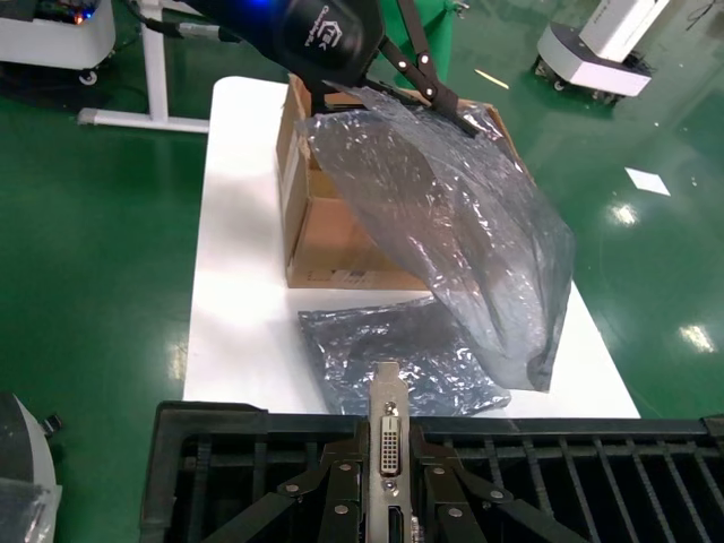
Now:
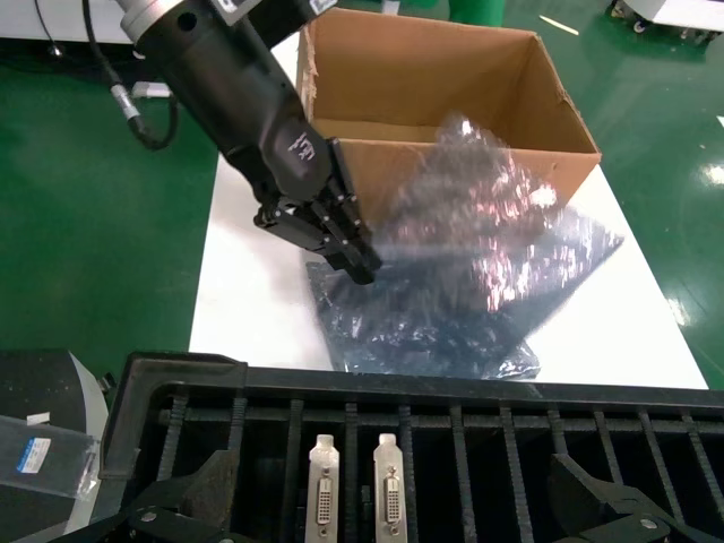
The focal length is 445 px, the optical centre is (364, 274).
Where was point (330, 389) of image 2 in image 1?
[343, 431]
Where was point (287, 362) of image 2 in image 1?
[279, 404]
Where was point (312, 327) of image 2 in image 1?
[304, 371]
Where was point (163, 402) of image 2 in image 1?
[186, 449]
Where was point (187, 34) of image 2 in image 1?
moved
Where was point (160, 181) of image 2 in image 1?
[108, 212]
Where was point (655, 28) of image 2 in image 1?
[572, 88]
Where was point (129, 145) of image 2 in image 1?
[74, 173]
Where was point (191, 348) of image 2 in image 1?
[185, 393]
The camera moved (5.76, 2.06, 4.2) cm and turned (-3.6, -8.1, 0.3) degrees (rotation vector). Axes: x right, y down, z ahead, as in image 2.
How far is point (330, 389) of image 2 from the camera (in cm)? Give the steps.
Same point in image 1: (343, 431)
Lens distortion: small
Corrected for the turn = (343, 431) rotated by (3.6, 8.1, -0.3) degrees = (407, 401)
Disparity in x = 407 - 330 = 77 px
Pixels from centre = 407 - 364 = 43 px
Depth = (focal length * move right - pixels from centre * move ahead) / disparity = (445 * 5.76 - 43 * 4.2) / 77 = (2563.2 - 180.6) / 77 = 2382.6 / 77 = 30.9 cm
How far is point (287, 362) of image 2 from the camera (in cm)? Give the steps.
Same point in image 1: (279, 404)
Lens distortion: small
Corrected for the turn = (279, 404) rotated by (3.6, 8.1, -0.3) degrees = (344, 373)
Disparity in x = 344 - 287 = 57 px
Pixels from centre = 344 - 364 = -20 px
Depth = (focal length * move right - pixels from centre * move ahead) / disparity = (445 * 5.76 - (-20) * 4.2) / 57 = (2563.2 - (-84)) / 57 = 2647.2 / 57 = 46.4 cm
